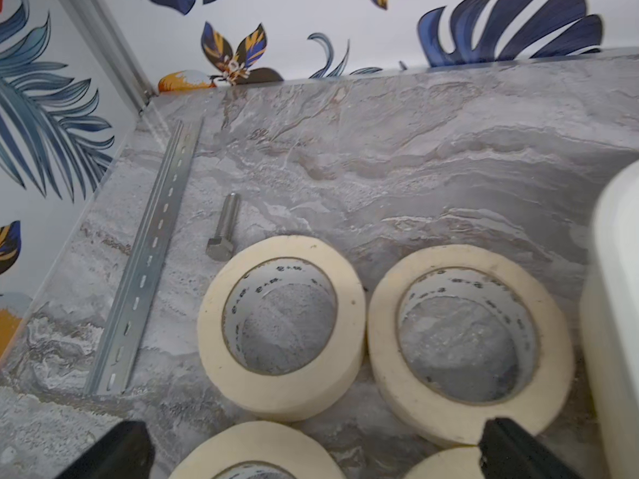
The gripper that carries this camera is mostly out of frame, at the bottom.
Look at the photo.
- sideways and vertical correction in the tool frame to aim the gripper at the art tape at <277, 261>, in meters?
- 0.028m to the left, 0.049m down
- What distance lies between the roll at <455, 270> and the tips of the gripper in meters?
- 0.175m
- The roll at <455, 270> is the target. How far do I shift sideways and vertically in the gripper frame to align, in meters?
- 0.093m to the right, 0.039m down
